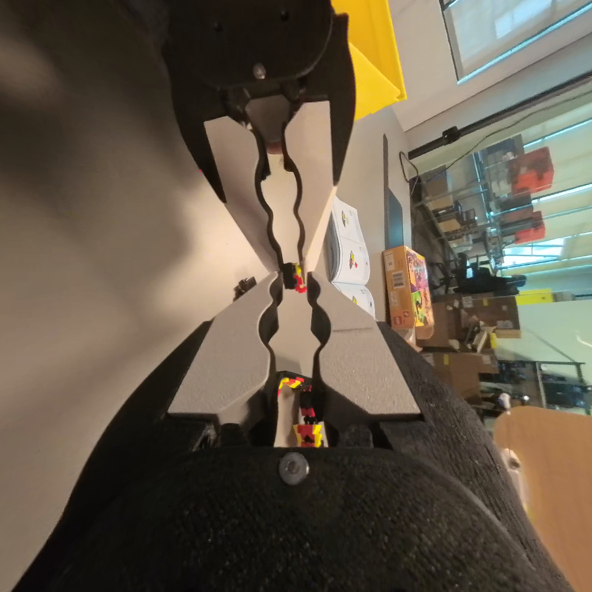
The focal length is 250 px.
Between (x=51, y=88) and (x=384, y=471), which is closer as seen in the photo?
(x=384, y=471)

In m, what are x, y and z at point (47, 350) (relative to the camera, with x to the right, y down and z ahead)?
(-0.134, 0.030, 0.134)

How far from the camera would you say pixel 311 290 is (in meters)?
0.123

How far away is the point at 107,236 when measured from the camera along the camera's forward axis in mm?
160

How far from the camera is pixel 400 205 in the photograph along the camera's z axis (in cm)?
63.0

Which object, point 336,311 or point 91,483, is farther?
point 336,311

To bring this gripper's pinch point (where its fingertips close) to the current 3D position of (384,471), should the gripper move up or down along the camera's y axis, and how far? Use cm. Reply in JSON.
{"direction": "down", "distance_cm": 4.9}

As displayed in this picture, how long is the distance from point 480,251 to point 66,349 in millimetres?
5954

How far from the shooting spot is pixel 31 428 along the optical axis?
0.415ft

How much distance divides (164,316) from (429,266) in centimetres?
433.6

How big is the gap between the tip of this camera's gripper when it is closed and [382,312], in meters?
0.361

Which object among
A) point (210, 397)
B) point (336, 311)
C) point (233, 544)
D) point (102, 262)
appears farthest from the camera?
point (102, 262)

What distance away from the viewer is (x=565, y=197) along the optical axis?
163.82 inches

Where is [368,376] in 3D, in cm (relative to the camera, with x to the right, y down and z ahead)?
(2.2, 2.4, 7.4)

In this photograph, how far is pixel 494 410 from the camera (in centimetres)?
478.9

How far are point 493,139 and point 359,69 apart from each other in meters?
3.562

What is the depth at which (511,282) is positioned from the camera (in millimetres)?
3341

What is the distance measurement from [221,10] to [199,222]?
0.421 feet

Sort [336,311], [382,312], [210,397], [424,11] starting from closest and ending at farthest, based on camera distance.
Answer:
1. [210,397]
2. [336,311]
3. [382,312]
4. [424,11]

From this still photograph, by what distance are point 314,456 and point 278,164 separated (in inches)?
12.19

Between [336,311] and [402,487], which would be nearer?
[402,487]

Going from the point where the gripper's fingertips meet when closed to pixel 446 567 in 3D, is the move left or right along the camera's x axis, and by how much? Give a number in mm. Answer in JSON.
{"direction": "right", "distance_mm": 24}

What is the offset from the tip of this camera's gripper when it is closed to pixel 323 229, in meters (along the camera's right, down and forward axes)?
(0.018, -0.028, 0.002)

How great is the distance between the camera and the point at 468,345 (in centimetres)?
250.2

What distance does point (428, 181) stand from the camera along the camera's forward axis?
3.364 meters

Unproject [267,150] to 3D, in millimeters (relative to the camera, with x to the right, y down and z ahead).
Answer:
(-21, -106, 181)

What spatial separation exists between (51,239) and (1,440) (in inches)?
4.06
